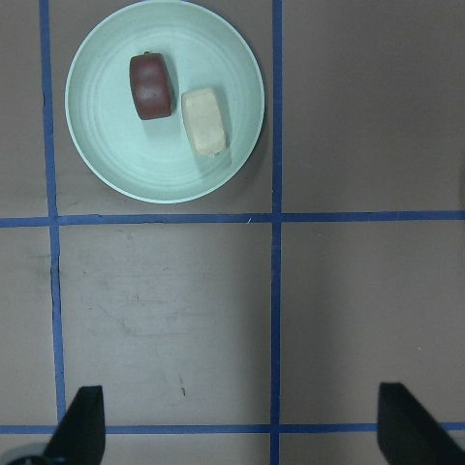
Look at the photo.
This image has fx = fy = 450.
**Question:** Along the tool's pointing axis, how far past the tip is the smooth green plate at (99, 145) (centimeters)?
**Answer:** 32.4

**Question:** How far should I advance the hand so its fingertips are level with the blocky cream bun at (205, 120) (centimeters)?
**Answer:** 28.7

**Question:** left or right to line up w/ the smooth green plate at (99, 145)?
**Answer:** left

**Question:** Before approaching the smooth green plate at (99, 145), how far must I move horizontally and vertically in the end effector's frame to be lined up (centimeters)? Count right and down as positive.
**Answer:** -12.2, -11.7

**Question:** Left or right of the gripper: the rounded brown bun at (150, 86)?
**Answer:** left

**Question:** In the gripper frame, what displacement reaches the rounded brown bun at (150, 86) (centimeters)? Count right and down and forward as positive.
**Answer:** -6.3, -17.0, 28.9

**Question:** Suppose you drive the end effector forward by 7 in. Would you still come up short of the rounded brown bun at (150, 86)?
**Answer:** Yes.

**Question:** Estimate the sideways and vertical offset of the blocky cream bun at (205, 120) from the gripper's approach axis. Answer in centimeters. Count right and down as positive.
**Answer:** -1.0, -13.7

